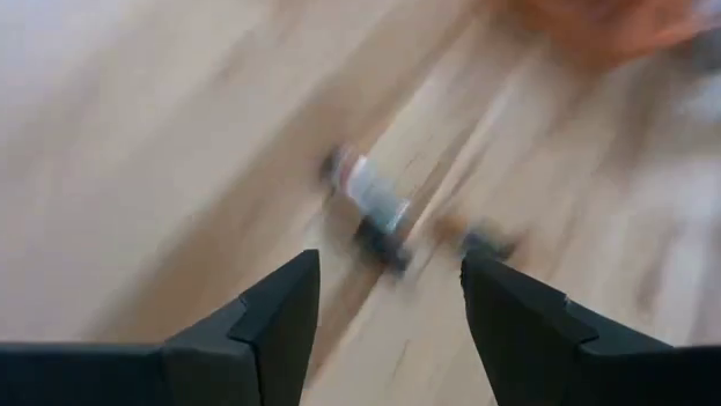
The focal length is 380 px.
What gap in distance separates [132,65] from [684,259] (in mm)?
398

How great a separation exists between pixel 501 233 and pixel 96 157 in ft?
0.722

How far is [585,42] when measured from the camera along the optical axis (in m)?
0.305

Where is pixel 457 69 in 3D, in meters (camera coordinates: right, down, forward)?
(0.066, -0.091, 0.255)

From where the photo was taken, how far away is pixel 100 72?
0.174 metres

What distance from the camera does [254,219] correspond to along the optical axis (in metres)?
0.183

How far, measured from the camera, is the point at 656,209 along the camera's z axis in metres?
0.294

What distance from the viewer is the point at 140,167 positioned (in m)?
0.170

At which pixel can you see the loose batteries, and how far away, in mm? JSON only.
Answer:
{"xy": [370, 204], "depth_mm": 207}

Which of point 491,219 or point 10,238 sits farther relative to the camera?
point 491,219

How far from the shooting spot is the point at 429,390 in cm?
19.2

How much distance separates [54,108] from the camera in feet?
0.537

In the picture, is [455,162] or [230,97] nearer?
[230,97]

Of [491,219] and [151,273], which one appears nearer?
[151,273]

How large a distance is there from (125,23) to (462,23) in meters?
0.211

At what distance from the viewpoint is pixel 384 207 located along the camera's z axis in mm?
209

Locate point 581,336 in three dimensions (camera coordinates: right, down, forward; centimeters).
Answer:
(3.6, 2.2, 6.0)

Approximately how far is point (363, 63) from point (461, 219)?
4.41 inches
